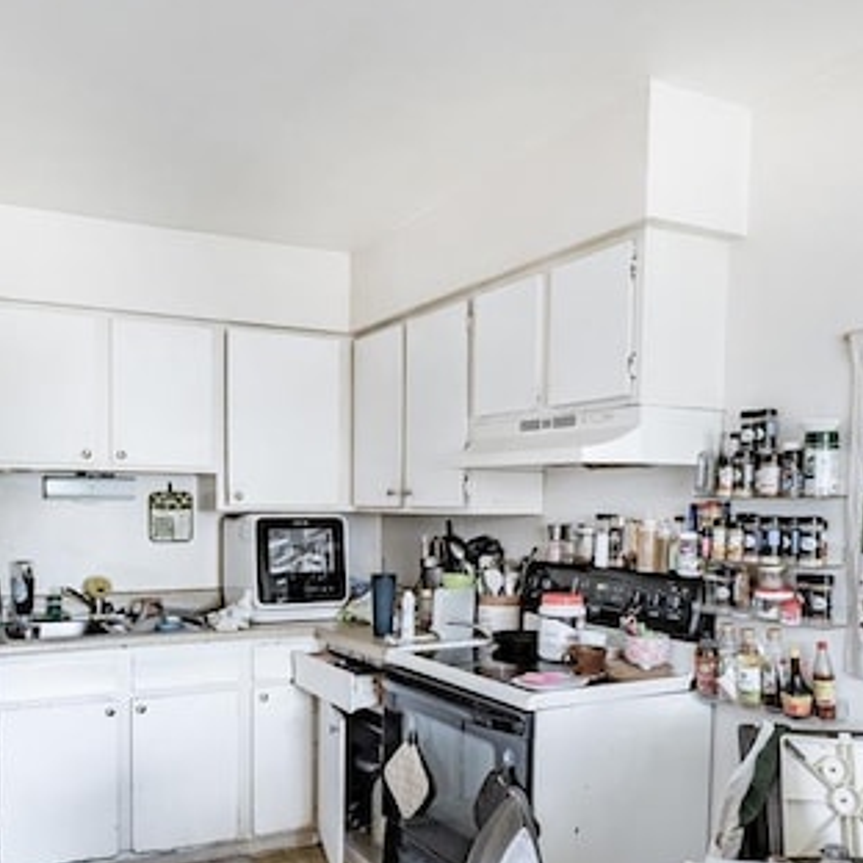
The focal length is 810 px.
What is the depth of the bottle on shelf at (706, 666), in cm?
226.4
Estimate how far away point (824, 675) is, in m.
1.990
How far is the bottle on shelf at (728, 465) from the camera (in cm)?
224.2
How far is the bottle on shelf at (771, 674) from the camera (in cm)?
214.8
